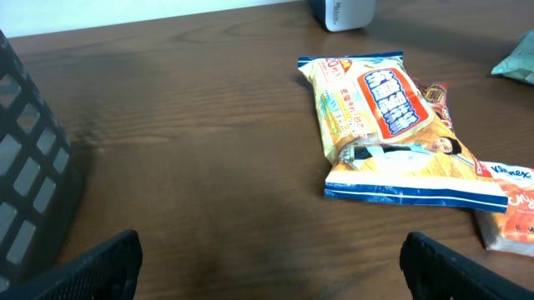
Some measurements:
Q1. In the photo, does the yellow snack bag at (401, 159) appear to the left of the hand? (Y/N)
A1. N.

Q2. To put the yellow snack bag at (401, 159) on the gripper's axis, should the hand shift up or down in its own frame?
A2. Down.

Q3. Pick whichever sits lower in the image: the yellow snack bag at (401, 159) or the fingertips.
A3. The fingertips.

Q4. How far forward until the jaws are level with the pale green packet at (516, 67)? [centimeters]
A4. 27.9 centimeters.

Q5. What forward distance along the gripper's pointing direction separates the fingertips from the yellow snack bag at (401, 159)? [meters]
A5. 0.114 meters.

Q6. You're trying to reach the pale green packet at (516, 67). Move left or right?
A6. Right.

